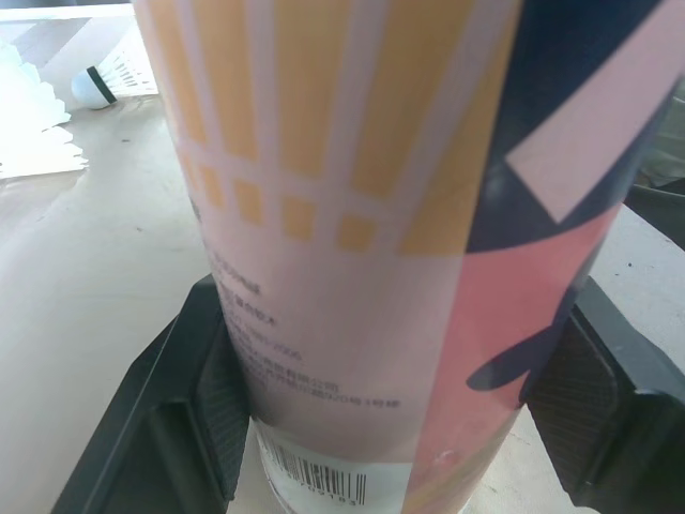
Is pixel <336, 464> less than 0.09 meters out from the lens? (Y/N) Y
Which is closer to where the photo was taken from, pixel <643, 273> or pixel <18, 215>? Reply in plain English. It's pixel <643, 273>.
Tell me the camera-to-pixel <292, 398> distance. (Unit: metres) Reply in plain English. Maybe 0.058 meters.
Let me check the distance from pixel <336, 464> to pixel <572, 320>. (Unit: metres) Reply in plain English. Around 0.041 meters.
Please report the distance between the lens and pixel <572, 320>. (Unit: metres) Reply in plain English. It's roughly 0.063 meters from the lens.
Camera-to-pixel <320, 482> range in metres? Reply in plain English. Its depth is about 0.067 meters.
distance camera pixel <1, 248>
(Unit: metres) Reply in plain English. 0.158 meters or so.
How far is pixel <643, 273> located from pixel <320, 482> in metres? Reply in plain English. I'd say 0.142 meters.
